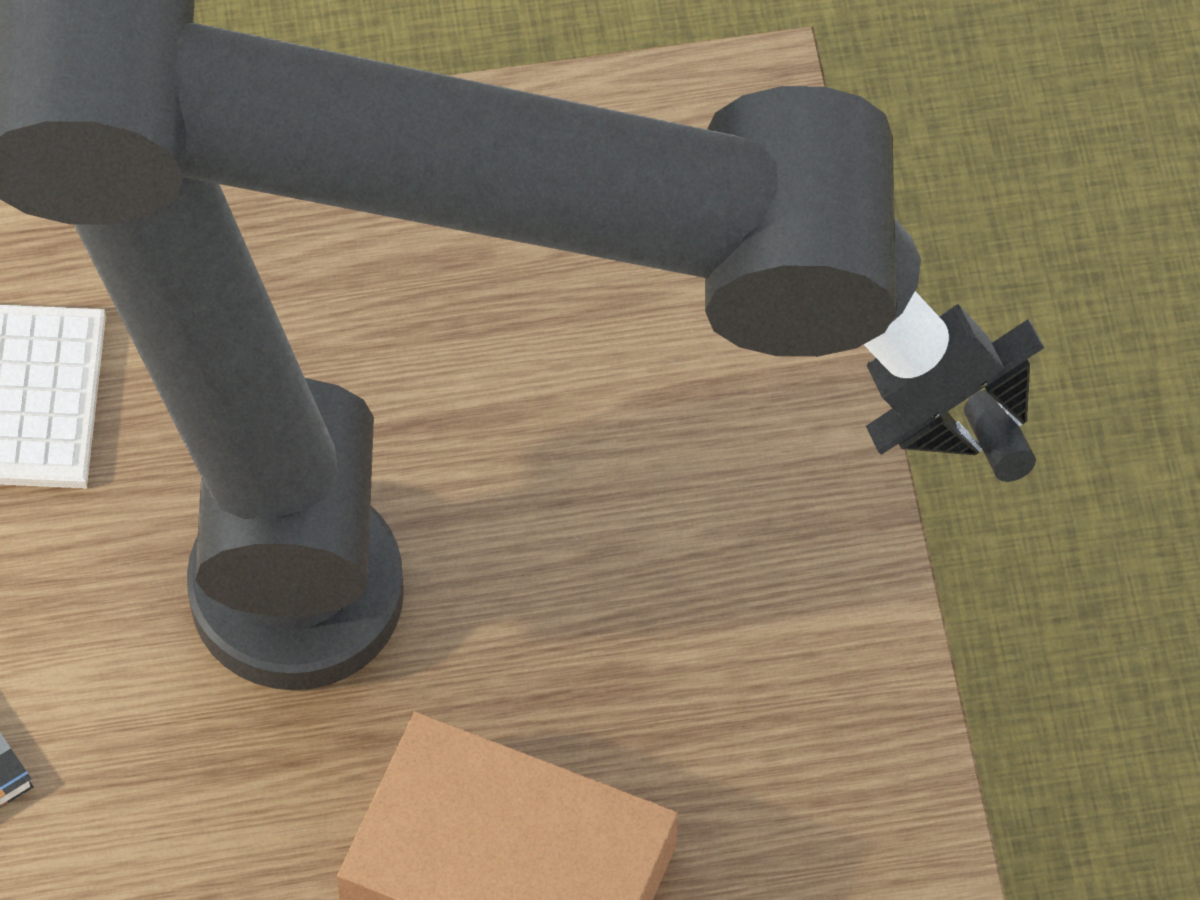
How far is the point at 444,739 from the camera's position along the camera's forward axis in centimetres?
273.3

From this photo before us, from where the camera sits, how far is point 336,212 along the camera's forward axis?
2.975m

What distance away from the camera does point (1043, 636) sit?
12.032 ft

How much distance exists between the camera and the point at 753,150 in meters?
2.405

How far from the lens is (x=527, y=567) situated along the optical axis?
9.363 feet

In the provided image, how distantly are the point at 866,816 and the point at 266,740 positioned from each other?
15.29 inches

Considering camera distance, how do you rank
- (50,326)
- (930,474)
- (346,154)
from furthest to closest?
(930,474) → (50,326) → (346,154)

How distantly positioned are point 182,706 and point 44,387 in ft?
0.808

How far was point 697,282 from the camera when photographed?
2953mm

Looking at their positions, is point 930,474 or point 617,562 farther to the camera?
point 930,474

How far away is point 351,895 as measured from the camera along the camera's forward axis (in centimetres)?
271.1

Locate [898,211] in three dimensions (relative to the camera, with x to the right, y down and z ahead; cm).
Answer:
(26.5, -21.2, 385.5)

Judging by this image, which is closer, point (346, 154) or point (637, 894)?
point (346, 154)

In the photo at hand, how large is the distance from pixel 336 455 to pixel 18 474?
287mm

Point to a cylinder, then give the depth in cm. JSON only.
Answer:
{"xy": [999, 438], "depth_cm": 261.2}

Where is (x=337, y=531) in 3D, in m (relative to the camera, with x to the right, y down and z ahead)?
(-0.161, 0.050, 2.662)

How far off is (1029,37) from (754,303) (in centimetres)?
158.7

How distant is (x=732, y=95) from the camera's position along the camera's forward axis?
302.1 centimetres
